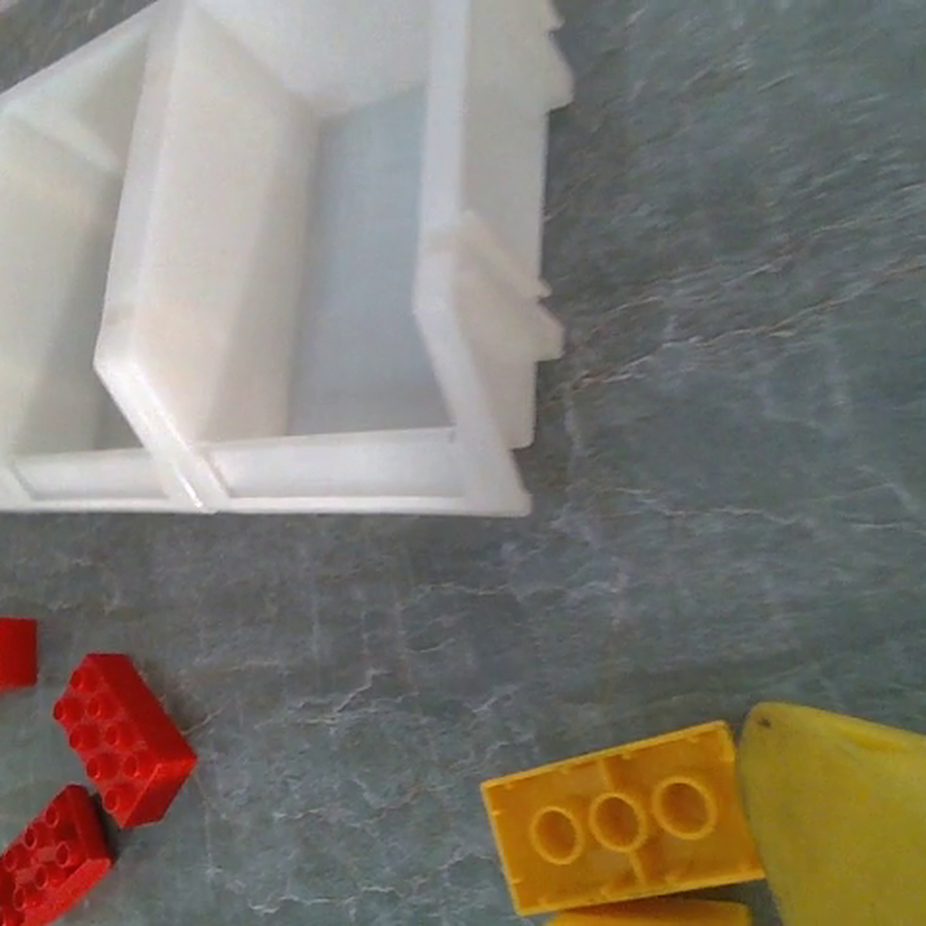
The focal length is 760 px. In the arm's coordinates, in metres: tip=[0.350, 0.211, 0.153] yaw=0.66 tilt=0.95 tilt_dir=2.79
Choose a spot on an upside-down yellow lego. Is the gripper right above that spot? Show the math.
Upside-down yellow lego: at (620, 838)
Going straight down, the gripper lands at: (667, 715)
Offset right in the image ≈ -0.009 m
Offset up in the image ≈ -0.027 m
Image right, in the arm's axes = (cos(yaw), sin(yaw)) = (cos(0.66), sin(0.66)) = (0.790, 0.613)
Image up, in the arm's axes = (-sin(yaw), cos(yaw)) = (-0.613, 0.790)
Move = offset right × image right + offset up × image up = -0.009 × (0.790, 0.613) + (-0.027) × (-0.613, 0.790) = (0.009, -0.027) m
Target = tip + move = (0.350, 0.211) + (0.009, -0.027) = (0.359, 0.184) m
Length of the move = √(0.009² + (-0.027)²) = 0.028 m
Lined up (within 0.02 m)? 0.028 ≥ 0.02, so no
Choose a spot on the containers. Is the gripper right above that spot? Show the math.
Containers: at (309, 473)
Going straight down, the gripper lands at: (667, 715)
Offset right in the image ≈ -0.087 m
Offset up in the image ≈ 0.071 m
Image right, in the arm's axes = (cos(yaw), sin(yaw)) = (cos(0.66), sin(0.66)) = (0.790, 0.613)
Image up, in the arm's axes = (-sin(yaw), cos(yaw)) = (-0.613, 0.790)
Move = offset right × image right + offset up × image up = -0.087 × (0.790, 0.613) + 0.071 × (-0.613, 0.790) = (-0.112, 0.003) m
Target = tip + move = (0.350, 0.211) + (-0.112, 0.003) = (0.238, 0.214) m
Length of the move = √((-0.112)² + 0.003²) = 0.112 m
Lined up (within 0.02 m)? 0.112 ≥ 0.02, so no
